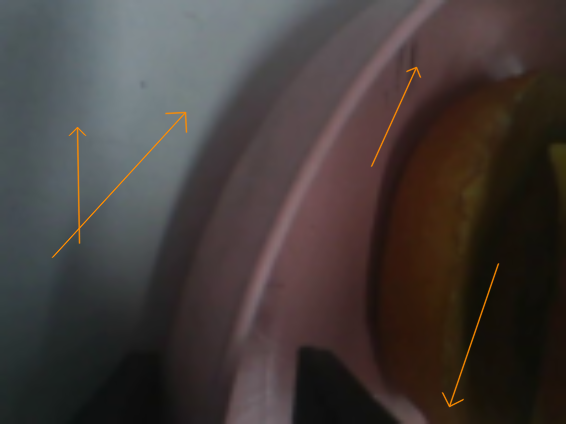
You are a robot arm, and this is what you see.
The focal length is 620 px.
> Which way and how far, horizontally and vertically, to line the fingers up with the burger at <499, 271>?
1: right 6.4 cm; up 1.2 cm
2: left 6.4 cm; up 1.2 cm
1
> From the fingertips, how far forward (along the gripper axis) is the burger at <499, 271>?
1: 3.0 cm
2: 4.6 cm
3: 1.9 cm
1
